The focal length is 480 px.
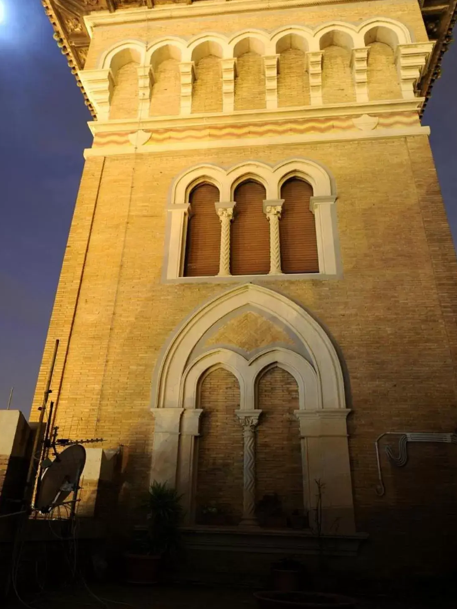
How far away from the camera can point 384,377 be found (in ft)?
26.5

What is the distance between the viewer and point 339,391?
26.2 feet

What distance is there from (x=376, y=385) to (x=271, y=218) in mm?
4036

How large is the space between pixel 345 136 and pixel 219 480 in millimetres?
7690

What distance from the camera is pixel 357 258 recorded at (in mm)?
9303

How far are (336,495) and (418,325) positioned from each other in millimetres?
3253

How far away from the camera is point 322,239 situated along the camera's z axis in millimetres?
9619

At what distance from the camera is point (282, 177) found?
414 inches

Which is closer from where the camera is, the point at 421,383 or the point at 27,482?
the point at 27,482

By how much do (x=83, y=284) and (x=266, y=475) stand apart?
16.7ft

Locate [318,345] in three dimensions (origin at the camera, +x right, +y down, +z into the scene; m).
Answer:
(1.55, 0.72, 8.40)

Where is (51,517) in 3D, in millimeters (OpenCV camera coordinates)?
(-2259, 2722, 5959)

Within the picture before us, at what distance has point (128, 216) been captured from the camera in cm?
1030

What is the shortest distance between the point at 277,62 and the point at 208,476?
9.60 meters

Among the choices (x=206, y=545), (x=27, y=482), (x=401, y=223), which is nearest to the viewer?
(x=27, y=482)

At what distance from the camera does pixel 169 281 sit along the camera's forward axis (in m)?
9.42

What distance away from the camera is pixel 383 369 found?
8146mm

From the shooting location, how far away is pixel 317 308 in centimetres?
884

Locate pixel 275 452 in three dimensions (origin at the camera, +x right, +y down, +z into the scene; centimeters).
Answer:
(77, 243, 784)

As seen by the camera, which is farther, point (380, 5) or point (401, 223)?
point (380, 5)

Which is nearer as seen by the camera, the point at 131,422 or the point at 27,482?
the point at 27,482

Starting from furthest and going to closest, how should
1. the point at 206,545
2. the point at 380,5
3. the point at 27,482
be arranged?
the point at 380,5 → the point at 206,545 → the point at 27,482

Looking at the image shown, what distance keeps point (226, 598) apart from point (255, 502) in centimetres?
185
